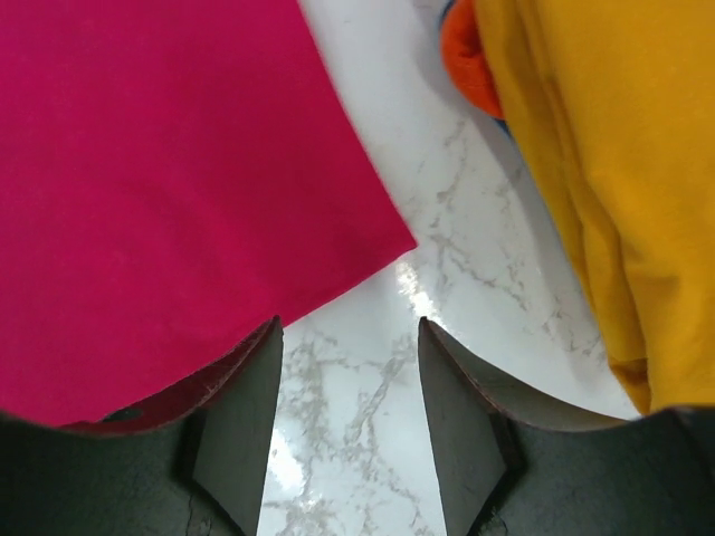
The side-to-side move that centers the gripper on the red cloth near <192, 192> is 0.07 m left.
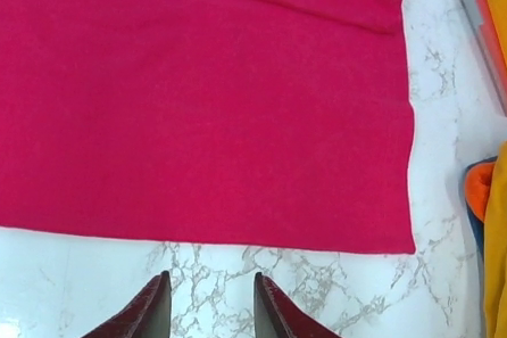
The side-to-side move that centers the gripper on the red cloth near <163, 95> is 0.04 m left.
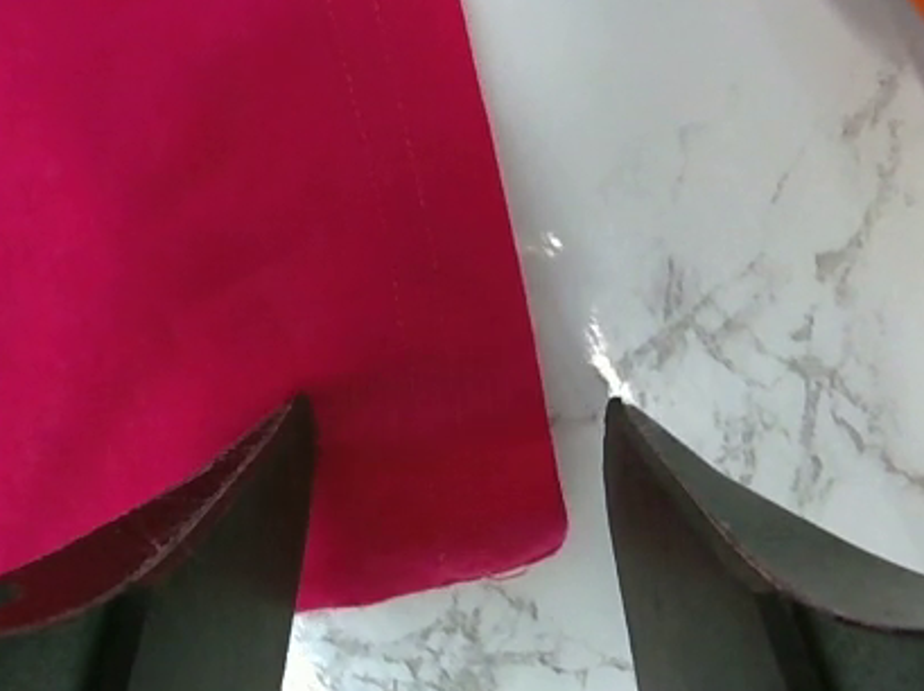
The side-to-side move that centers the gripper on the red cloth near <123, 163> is 0.05 m left.
